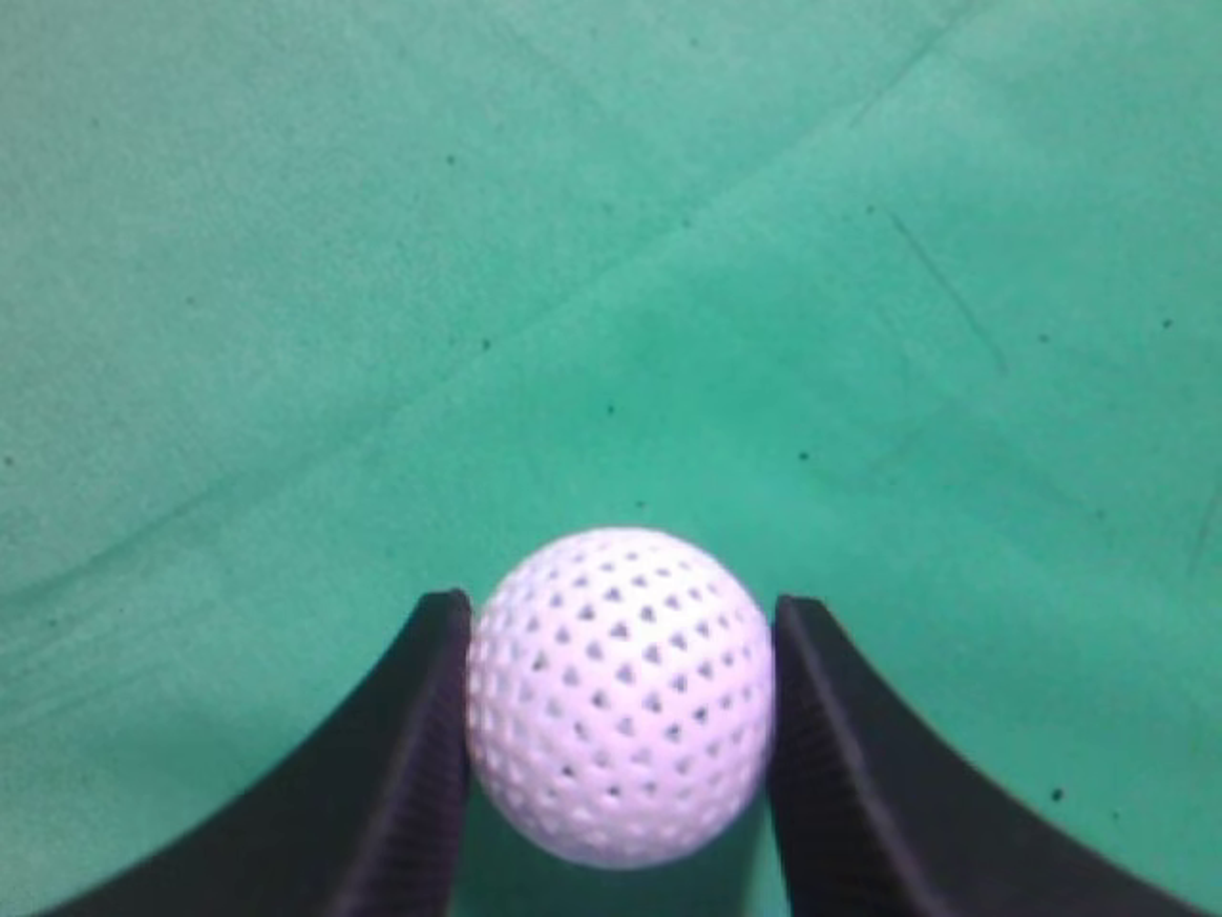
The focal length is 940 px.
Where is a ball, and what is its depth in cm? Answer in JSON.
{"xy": [621, 698], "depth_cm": 9.7}
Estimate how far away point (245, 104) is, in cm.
14.0
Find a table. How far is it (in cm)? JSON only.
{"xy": [575, 230], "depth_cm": 14.3}
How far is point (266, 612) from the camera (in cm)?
13.6
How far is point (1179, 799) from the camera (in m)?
0.15
